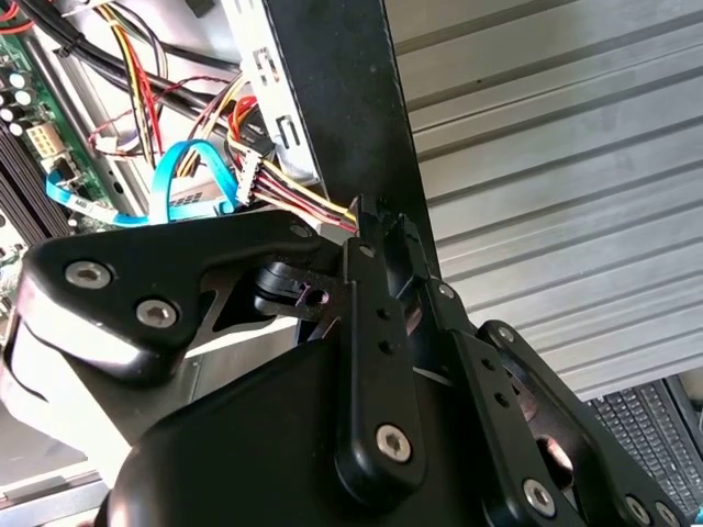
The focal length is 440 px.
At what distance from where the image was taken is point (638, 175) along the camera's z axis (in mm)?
372

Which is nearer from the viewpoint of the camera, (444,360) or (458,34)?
(444,360)

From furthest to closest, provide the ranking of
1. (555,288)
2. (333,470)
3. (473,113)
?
1. (555,288)
2. (473,113)
3. (333,470)

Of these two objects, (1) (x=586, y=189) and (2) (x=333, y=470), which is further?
(1) (x=586, y=189)

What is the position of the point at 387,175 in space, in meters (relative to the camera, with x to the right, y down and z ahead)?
(0.014, -0.032, 0.161)

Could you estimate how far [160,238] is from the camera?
3.43 inches

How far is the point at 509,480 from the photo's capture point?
6.8cm

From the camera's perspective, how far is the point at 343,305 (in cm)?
9.8

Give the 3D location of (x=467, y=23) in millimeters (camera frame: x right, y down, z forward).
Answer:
(82, -166, 300)

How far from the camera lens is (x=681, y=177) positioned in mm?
377

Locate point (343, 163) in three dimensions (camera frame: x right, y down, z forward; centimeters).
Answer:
(-0.2, -3.5, 15.6)

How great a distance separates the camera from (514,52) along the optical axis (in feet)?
1.025

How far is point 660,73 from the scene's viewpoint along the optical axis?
1.090ft

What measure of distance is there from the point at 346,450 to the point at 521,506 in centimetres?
2.8

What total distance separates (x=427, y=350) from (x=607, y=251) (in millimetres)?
373

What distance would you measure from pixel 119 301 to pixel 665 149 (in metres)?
0.434

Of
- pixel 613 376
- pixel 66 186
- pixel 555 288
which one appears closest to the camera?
pixel 66 186

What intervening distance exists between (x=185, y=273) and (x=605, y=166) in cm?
38.4

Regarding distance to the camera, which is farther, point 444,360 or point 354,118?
point 354,118

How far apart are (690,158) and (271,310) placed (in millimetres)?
417

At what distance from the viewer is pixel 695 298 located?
0.446 meters

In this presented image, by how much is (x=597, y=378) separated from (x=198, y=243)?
51.8cm

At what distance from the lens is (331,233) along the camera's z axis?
0.530ft
